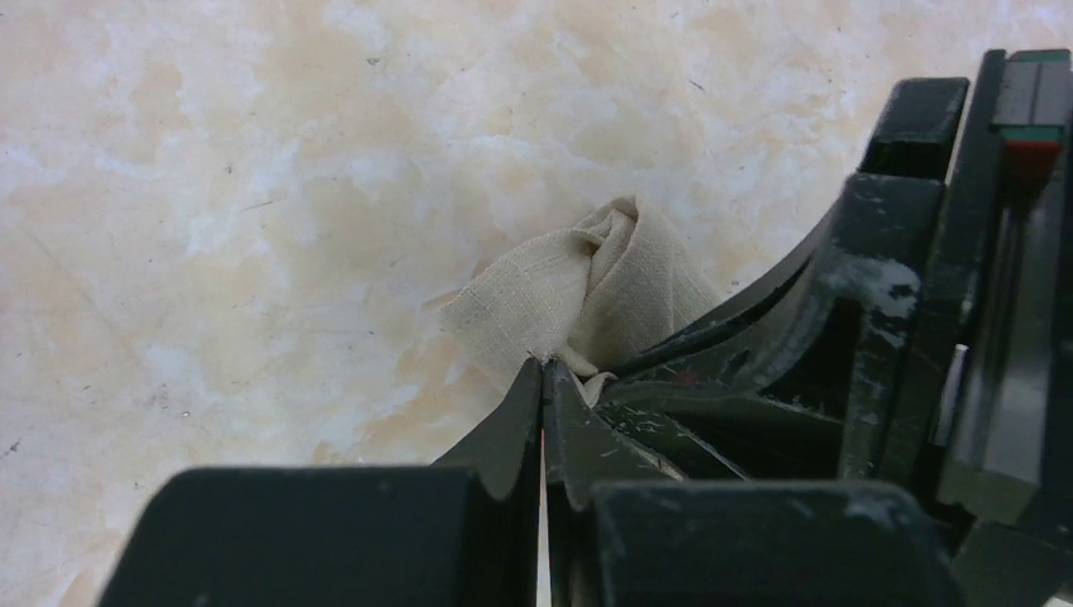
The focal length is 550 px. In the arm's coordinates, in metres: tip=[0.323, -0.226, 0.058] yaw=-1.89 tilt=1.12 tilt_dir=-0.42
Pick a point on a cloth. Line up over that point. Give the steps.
Cloth: pixel (582, 297)
Going straight down, the gripper lands at: (519, 388)
Gap right in the picture: about 0.012 m
Gap up in the picture: about 0.024 m
Picture right, in the arm's axes = (cos(yaw), sin(yaw)) = (cos(-1.89), sin(-1.89)) = (-0.314, -0.949)
Picture up, in the arm's axes = (-sin(yaw), cos(yaw)) = (0.949, -0.314)
Move = gap right * picture right + gap up * picture up = 0.012 * (-0.314, -0.949) + 0.024 * (0.949, -0.314) = (0.019, -0.019) m
New position = tip + move = (0.323, -0.226) + (0.019, -0.019) = (0.342, -0.245) m
Distance to move = sqrt(0.019^2 + (-0.019)^2) = 0.027 m
Already lined up (within 0.02 m)? 0.027 >= 0.02, so no
